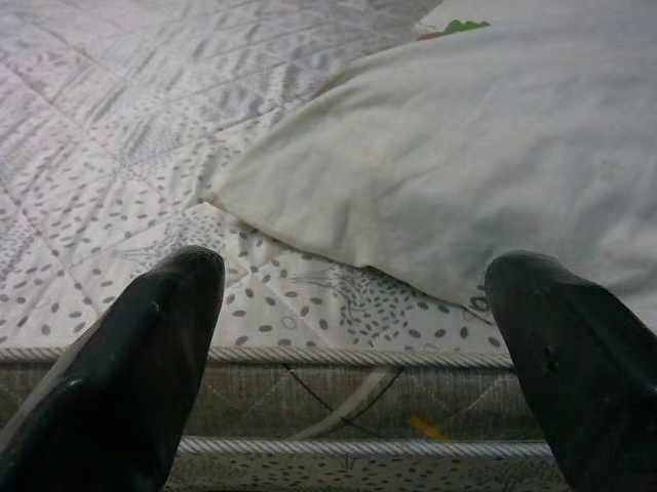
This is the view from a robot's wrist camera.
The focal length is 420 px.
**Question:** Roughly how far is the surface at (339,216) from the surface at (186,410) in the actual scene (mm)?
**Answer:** 226 millimeters

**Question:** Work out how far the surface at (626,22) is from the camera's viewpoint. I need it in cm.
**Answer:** 26.1 centimeters

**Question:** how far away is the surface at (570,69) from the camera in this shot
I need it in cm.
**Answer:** 24.9 centimeters

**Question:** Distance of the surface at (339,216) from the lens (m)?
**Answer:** 0.300 meters

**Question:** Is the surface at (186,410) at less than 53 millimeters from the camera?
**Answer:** no

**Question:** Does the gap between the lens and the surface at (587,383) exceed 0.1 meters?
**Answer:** no

